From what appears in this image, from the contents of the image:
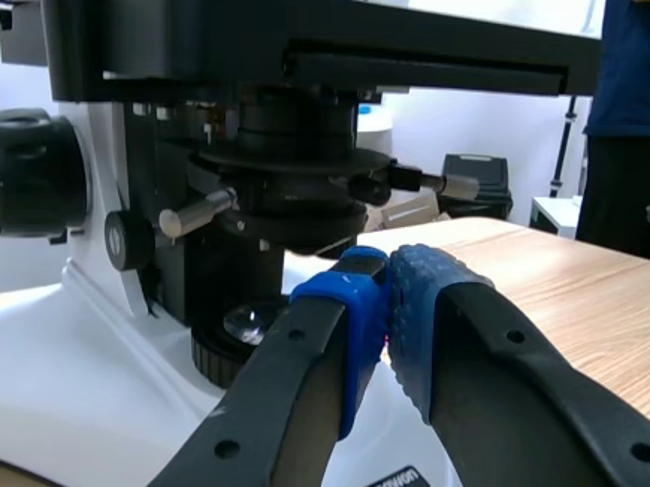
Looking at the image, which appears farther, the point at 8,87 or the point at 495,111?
the point at 495,111

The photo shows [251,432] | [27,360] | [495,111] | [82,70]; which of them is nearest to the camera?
[251,432]

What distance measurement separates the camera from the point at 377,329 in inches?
4.73

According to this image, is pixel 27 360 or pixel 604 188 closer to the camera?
pixel 27 360

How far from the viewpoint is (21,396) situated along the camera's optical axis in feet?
0.742

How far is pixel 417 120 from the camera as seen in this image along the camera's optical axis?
7.006 ft

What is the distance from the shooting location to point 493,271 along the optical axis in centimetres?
56.0

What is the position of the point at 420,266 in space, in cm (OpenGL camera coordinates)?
(1.9, -0.5, -11.8)

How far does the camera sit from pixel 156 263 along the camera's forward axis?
24.0cm

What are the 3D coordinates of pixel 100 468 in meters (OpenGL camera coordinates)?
(-0.080, -0.080, -0.206)

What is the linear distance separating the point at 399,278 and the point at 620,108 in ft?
4.023

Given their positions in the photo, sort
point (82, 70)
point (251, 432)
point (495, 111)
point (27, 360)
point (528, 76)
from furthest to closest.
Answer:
point (495, 111)
point (27, 360)
point (528, 76)
point (82, 70)
point (251, 432)

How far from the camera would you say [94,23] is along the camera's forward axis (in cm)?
12.3

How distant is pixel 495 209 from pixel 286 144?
2.087 metres

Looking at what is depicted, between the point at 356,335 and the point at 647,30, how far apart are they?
124.6 centimetres

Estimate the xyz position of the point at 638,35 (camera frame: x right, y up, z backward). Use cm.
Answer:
(60.0, 39.9, -112.7)

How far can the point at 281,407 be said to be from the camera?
0.248ft

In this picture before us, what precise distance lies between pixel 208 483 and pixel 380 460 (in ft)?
0.410

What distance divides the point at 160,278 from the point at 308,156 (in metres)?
0.100

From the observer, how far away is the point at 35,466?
0.225 m

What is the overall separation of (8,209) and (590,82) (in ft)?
0.713

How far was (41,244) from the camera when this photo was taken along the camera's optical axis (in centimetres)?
133.8
